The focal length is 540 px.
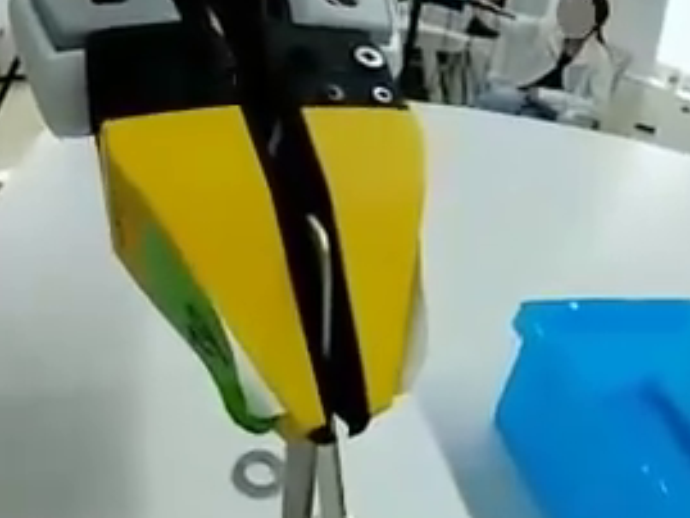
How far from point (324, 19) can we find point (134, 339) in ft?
0.576

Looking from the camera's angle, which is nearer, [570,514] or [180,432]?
[570,514]

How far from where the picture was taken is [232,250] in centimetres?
6.9

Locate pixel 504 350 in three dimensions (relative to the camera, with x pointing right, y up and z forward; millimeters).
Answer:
(79, -44, 258)

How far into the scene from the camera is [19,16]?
0.259 feet

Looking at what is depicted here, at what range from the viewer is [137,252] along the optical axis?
0.075m

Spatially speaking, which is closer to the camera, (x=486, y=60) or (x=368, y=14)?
(x=368, y=14)

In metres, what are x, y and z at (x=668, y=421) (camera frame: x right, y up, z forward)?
(0.159, -0.074, 0.222)

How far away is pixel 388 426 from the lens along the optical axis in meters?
0.203

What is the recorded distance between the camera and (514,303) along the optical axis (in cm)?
29.8

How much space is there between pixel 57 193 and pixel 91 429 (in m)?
0.230

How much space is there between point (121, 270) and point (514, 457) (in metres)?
0.214

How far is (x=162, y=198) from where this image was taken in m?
0.068

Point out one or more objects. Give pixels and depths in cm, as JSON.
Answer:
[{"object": "washer", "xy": [255, 467], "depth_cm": 17.6}]

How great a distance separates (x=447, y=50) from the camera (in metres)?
2.118

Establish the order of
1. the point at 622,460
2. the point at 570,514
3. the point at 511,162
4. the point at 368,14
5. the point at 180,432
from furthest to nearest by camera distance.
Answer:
1. the point at 511,162
2. the point at 180,432
3. the point at 570,514
4. the point at 622,460
5. the point at 368,14

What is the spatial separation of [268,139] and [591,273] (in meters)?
0.319

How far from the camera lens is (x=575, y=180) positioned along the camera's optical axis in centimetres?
53.8
